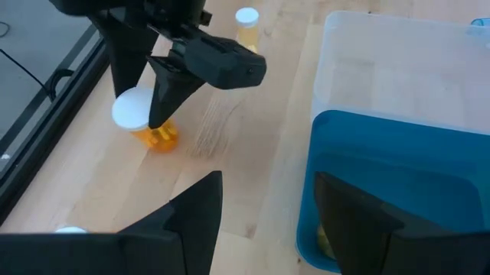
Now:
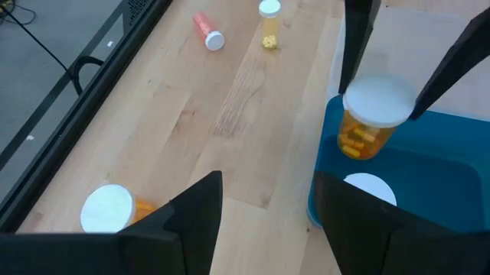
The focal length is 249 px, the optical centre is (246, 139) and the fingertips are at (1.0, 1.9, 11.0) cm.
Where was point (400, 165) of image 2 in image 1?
[394, 180]
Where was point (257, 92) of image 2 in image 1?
[238, 107]
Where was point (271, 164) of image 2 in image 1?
[255, 187]
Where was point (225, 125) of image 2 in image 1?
[204, 145]
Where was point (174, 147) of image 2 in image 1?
[148, 174]
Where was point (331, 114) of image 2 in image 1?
[320, 130]
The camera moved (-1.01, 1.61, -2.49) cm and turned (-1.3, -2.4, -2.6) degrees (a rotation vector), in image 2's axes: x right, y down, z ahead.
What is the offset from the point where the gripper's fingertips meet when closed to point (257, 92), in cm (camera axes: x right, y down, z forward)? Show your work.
Same point in image 1: (238, 107)
Lens distortion: small
With the camera's turn undone = (238, 107) rotated by (1.3, 2.4, 2.6) degrees = (250, 101)
Shift in y = 101 - 92 = 9 px, too small to triangulate
Depth: about 32.3 cm
Right of the camera = (x - centre x) * depth / focal length = (257 - 246) * 32.3 / 249 = 1.4 cm
Down from the camera = (y - centre y) * depth / focal length = (92 - 139) * 32.3 / 249 = -6.1 cm
Offset = (right, down, depth) - fingertips = (1.4, -6.1, 32.3) - (1.0, 1.9, 11.0) = (0.4, -8.0, 21.3) cm
Between the fingers? no
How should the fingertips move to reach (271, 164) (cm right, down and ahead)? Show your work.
Same point in image 1: (255, 187)
Lens distortion: small
With the camera's turn undone = (255, 187) rotated by (1.3, 2.4, 2.6) degrees = (263, 182)
Shift in y = 182 - 164 = 18 px
Pixels from centre = 182 - 139 = 43 px
Depth = (focal length * move down - pixels from centre * move ahead) / shift = (249 * 1.61 - 43 * (-2.49)) / 18 = (400.89 - (-107.07)) / 18 = 507.96 / 18 = 28.2 cm
Right of the camera = (x - centre x) * depth / focal length = (271 - 246) * 28.2 / 249 = 2.8 cm
Down from the camera = (y - centre y) * depth / focal length = (164 - 139) * 28.2 / 249 = 2.8 cm
Offset = (right, down, depth) - fingertips = (2.8, 2.8, 28.2) - (1.0, 1.9, 11.0) = (1.8, 0.9, 17.2) cm
Between the fingers? no
